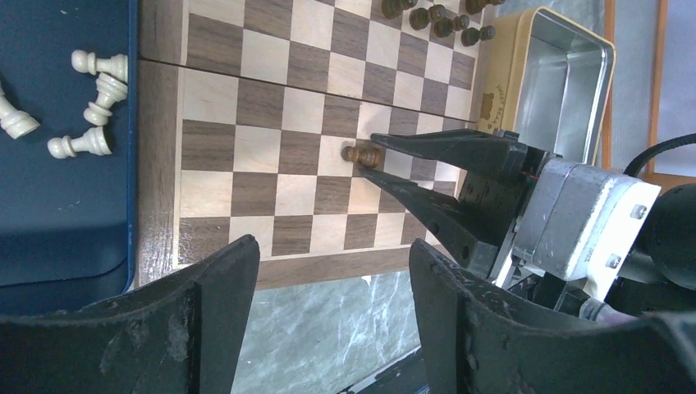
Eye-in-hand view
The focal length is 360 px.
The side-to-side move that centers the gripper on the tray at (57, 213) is 16.0 centimeters left.
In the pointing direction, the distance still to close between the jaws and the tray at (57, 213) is 3.8 centimeters.
